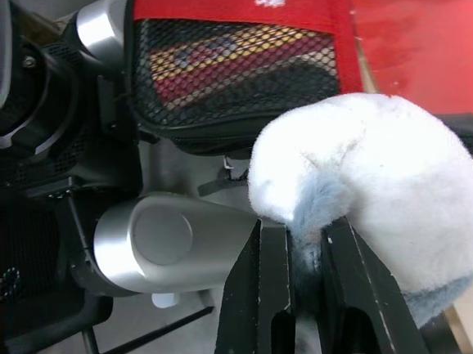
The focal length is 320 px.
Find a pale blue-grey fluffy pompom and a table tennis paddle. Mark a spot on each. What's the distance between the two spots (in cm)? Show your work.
Pale blue-grey fluffy pompom: pixel (377, 194), depth ≈ 9.1 cm
Table tennis paddle: pixel (233, 58), depth ≈ 18.2 cm
Offset in the image plane ≈ 8.8 cm
Depth offset = 18.2 − 9.1 = 9.1 cm
Distance = √(offset in the image plane² + depth offset²) = √(8.8² + 9.1²) = 12.7 cm
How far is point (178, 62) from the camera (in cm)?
18.8
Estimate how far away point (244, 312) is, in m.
0.063
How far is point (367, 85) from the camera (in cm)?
17.9
